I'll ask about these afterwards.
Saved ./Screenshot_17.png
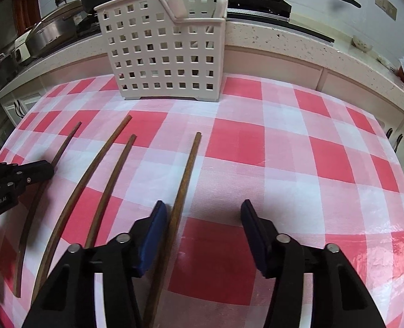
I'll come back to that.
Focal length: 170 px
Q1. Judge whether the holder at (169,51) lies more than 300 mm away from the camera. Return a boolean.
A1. false

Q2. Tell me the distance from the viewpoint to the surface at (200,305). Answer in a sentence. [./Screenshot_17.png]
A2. Its depth is about 86 mm.

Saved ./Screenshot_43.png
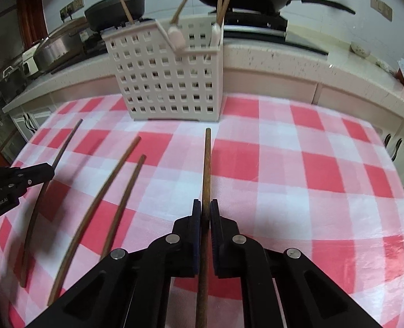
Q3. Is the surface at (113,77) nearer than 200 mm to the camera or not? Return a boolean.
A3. false

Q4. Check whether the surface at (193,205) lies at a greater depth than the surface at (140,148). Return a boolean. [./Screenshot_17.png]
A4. false

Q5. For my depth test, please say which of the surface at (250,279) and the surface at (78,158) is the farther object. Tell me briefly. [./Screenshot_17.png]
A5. Looks like the surface at (78,158).

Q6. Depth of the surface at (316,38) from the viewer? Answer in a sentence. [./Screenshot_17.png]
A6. Its depth is about 185 mm.

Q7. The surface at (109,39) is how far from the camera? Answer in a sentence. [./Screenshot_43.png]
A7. The depth is 156 mm.

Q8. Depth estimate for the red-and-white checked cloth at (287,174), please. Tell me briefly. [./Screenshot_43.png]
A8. About 177 mm from the camera.

